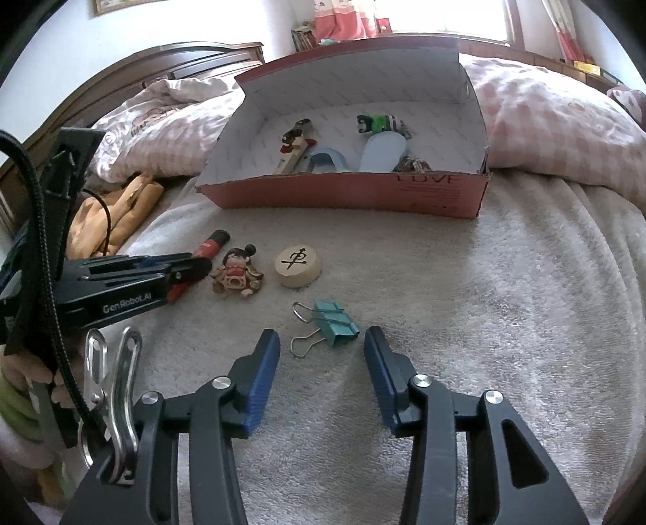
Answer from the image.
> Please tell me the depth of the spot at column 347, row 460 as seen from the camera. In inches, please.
roughly 3.3 inches
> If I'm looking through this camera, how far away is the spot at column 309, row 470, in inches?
roughly 3.2 inches
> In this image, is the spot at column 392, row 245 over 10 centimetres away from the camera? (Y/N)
Y
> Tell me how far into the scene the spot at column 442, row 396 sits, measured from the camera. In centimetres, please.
roughly 6.5 centimetres
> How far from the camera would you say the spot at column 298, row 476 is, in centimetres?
roughly 8.0 centimetres
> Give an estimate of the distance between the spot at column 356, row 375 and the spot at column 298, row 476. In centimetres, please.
roughly 5.8 centimetres
